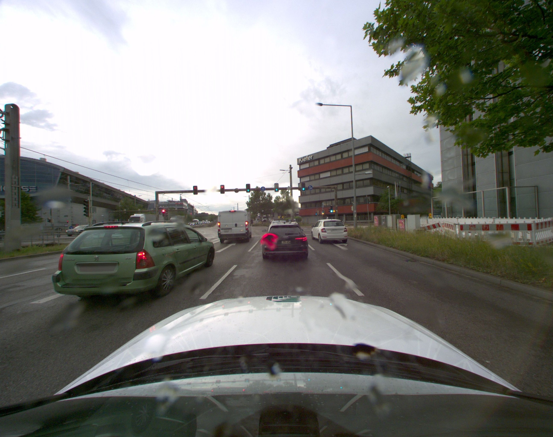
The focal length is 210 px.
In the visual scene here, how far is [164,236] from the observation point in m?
4.33

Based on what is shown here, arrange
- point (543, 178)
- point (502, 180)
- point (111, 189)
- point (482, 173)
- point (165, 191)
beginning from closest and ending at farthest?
point (543, 178), point (502, 180), point (482, 173), point (165, 191), point (111, 189)

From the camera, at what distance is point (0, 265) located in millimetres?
7636

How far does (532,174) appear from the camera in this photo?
51.0 feet

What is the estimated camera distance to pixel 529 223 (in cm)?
777

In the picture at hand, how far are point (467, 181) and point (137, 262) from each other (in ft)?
91.6

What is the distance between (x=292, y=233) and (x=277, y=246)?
0.68m

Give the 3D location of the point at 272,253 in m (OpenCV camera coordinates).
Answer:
(-0.29, 1.26, 7.37)

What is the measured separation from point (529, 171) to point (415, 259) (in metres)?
17.1

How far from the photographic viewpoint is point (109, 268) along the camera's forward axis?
3.59m

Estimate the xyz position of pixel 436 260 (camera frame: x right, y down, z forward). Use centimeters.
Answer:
(498, 136, 661)

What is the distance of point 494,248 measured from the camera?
6.13 meters

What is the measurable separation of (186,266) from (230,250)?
17.8ft

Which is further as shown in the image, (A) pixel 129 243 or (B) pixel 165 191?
(B) pixel 165 191

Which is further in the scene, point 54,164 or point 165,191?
point 54,164

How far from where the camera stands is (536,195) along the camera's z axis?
15237 millimetres

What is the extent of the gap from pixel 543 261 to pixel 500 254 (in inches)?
37.0

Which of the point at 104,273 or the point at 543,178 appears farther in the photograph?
the point at 543,178

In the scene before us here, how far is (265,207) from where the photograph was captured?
2167 inches

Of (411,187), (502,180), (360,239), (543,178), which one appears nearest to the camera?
(360,239)

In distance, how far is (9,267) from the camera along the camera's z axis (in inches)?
286

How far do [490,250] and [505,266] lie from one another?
1.44m

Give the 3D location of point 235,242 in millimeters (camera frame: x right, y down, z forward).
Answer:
(-3155, 1716, 14446)
